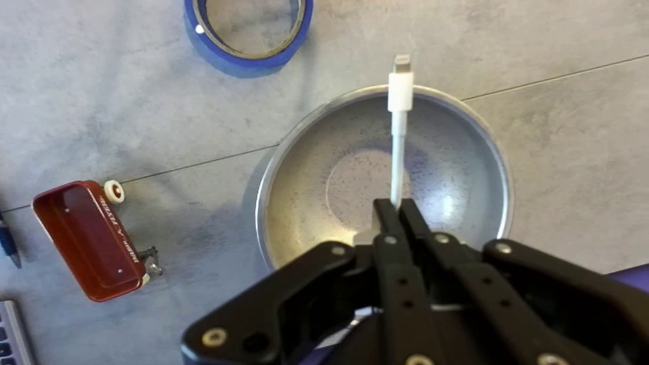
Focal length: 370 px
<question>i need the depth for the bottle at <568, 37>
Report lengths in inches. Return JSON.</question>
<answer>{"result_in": null}</answer>
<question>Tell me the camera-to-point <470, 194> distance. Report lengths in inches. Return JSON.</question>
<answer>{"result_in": 13.1}</answer>
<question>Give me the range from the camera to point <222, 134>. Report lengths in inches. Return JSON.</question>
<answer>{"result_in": 13.0}</answer>
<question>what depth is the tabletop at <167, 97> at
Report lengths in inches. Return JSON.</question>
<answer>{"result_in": 12.5}</answer>
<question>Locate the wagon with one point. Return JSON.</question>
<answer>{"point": [83, 243]}</answer>
